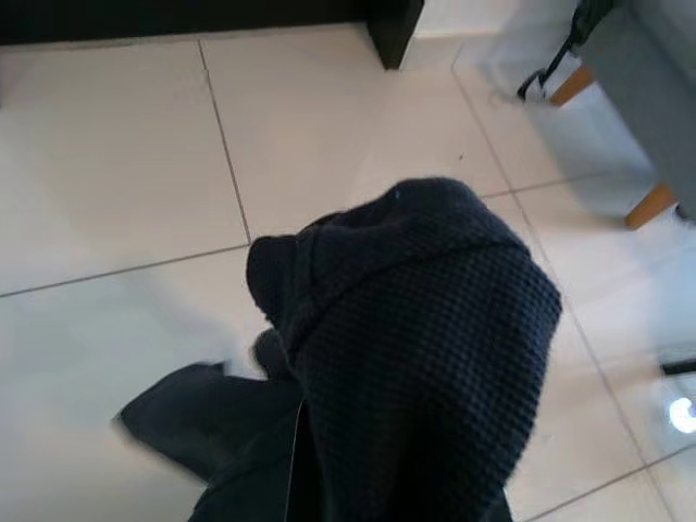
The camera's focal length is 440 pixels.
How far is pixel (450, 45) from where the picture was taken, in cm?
102.6 centimeters
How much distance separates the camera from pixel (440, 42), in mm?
1017 millimeters
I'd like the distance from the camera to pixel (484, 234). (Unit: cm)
6.6 centimeters
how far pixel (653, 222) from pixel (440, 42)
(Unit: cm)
63.3 centimeters
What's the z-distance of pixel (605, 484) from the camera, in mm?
768 millimeters
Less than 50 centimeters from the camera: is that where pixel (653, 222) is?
no
